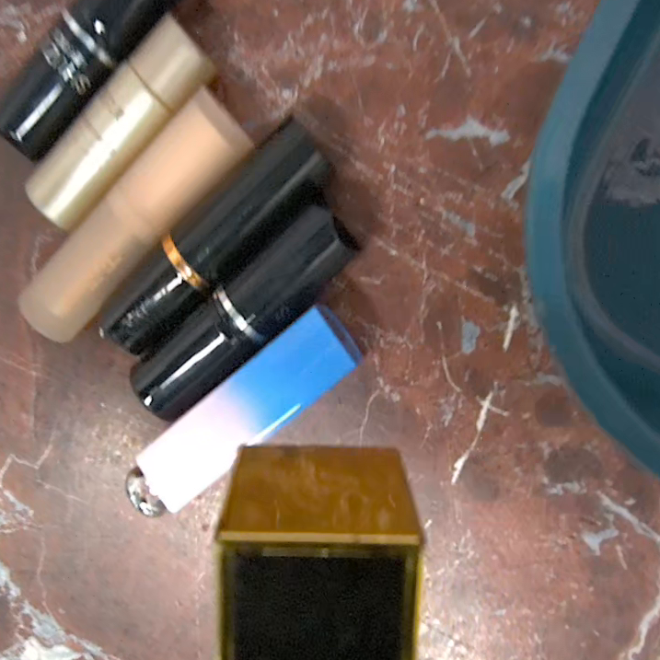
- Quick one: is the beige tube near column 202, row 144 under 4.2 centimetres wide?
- yep
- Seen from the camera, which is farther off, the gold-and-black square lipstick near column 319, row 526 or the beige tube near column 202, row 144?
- the beige tube
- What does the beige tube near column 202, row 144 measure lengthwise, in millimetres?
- 84 millimetres
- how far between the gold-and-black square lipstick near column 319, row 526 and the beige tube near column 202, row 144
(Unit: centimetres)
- 13 centimetres
